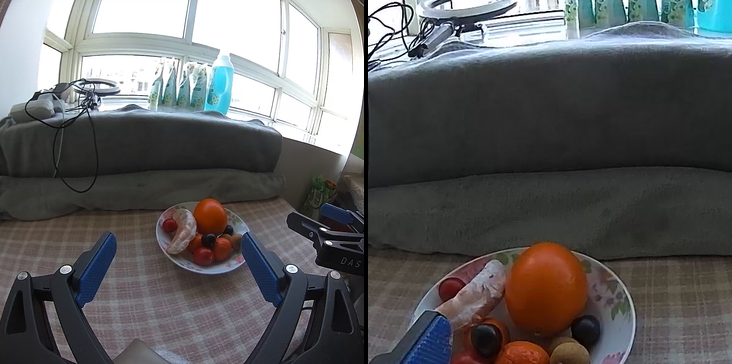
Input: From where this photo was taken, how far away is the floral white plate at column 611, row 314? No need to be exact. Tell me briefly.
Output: Its depth is about 0.27 m.
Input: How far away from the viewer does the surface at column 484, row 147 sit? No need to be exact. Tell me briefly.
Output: The camera is 0.40 m from the surface at column 484, row 147.
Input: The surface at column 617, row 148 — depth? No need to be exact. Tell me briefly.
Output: I'd say 0.37 m.
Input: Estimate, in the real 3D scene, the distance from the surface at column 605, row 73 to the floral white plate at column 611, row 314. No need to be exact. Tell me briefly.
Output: My estimate is 0.22 m.
